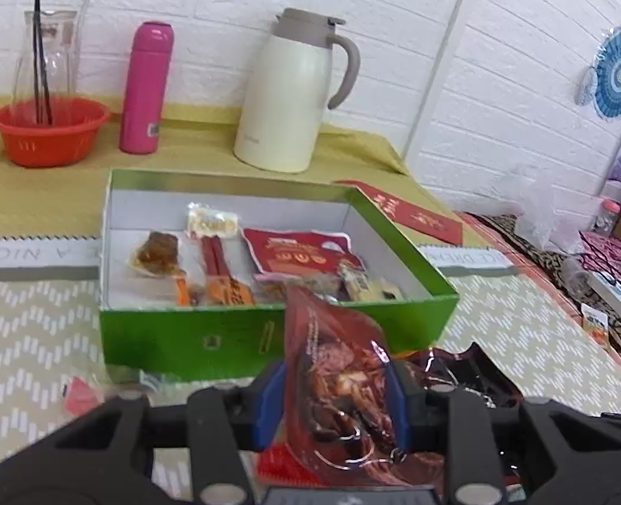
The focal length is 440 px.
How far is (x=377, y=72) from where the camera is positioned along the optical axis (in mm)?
776

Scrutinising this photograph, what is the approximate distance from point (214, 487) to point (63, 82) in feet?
1.97

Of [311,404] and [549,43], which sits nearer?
[311,404]

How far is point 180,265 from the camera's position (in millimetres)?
395

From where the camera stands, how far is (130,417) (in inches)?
3.25

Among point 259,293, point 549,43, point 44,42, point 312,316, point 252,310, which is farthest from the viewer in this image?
point 549,43

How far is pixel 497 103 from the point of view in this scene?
35.66 inches

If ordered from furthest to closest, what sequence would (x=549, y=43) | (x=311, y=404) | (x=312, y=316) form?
(x=549, y=43) → (x=312, y=316) → (x=311, y=404)

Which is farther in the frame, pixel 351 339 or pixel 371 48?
pixel 371 48

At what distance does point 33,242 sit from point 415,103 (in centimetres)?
74.2

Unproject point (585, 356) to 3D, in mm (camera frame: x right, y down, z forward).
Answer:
(324, 124, 433)

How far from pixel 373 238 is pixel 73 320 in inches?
12.21

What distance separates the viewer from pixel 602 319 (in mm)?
694

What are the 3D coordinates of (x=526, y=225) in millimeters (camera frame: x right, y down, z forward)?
(507, -67, 939)

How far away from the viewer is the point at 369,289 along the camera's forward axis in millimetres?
398

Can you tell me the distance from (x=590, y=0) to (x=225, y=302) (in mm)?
1151

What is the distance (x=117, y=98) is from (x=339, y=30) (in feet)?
1.31

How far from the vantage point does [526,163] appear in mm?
1047

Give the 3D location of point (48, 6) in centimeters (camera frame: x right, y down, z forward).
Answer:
(-41.5, -37.7, 50.4)

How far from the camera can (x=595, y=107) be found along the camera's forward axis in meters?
1.02

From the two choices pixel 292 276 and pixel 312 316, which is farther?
pixel 292 276

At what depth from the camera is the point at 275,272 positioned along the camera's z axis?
1.247 ft

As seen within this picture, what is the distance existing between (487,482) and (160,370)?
9.95 inches
